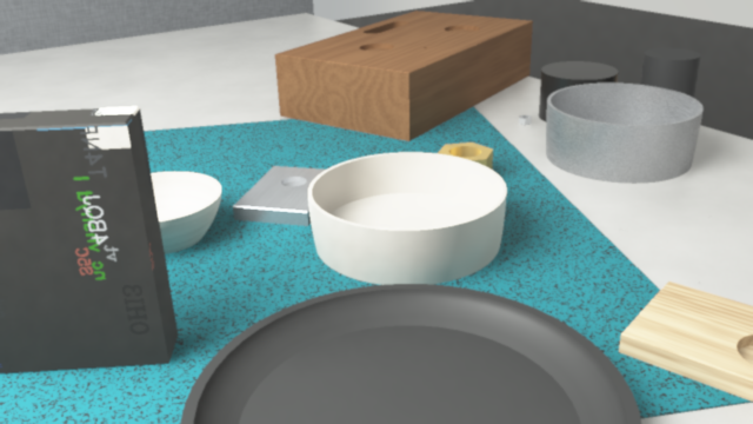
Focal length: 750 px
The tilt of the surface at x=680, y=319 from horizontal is 0°.
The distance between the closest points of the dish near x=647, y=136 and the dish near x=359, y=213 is 8.9 centimeters.
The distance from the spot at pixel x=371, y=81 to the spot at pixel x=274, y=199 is 15.3 centimeters.
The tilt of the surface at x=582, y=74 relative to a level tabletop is 1°.
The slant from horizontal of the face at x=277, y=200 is 0°.
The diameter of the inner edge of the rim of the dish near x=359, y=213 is 10.0 centimeters.
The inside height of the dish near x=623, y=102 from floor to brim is 3.1 centimeters.
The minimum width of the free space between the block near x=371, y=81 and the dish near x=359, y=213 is 10.7 centimeters.
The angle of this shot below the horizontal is 25°.
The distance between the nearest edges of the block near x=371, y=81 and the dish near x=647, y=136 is 8.9 centimeters.
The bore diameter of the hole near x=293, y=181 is 1.6 centimeters.
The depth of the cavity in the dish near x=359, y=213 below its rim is 2.5 centimeters.
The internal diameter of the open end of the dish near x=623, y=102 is 9.4 centimeters.
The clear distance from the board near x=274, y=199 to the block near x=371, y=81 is 9.0 centimeters.
